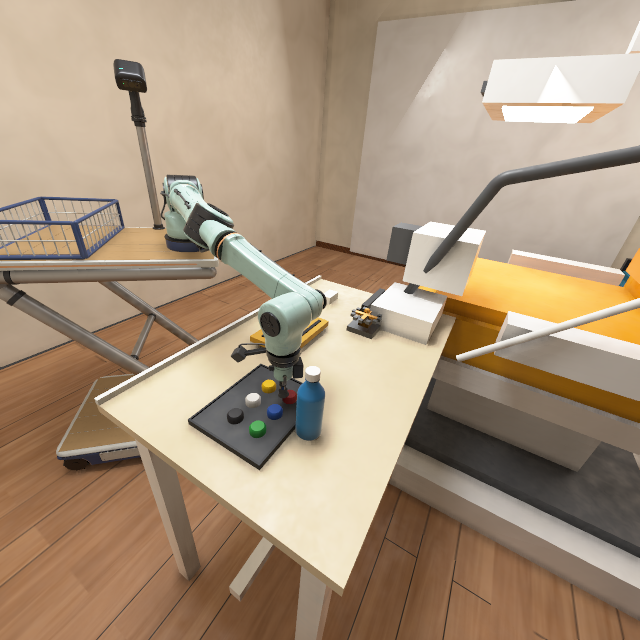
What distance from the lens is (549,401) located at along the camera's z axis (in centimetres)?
109.1

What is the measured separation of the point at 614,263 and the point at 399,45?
126.46 inches

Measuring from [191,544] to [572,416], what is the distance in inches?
54.11

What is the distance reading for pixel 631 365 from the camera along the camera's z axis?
0.831 m

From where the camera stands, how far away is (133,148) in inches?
85.26

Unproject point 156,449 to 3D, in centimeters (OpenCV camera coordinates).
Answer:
(-30.9, 24.5, 57.1)

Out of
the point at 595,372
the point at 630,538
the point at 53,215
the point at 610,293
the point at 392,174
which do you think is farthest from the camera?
the point at 392,174

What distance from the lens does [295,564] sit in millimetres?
1112

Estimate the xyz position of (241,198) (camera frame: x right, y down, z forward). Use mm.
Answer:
(-828, -1281, 3189)

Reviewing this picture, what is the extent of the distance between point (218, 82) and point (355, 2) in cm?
207.8

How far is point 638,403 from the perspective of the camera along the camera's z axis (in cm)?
98.3

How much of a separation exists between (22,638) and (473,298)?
72.79 inches

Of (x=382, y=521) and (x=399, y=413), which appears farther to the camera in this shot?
(x=382, y=521)

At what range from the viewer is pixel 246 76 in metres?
2.790

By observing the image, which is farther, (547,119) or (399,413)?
(547,119)

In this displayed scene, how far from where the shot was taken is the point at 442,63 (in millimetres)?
3135

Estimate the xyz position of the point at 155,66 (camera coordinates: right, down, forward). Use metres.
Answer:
(-1.157, -1.784, 2.128)

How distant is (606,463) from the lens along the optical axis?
1.359m

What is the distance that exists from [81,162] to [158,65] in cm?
90.7

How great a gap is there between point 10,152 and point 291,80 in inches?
107.58

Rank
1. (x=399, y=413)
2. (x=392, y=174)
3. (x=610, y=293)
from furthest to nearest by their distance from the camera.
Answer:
1. (x=392, y=174)
2. (x=610, y=293)
3. (x=399, y=413)

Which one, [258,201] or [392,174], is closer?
[258,201]

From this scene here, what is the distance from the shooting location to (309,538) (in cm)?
45.7
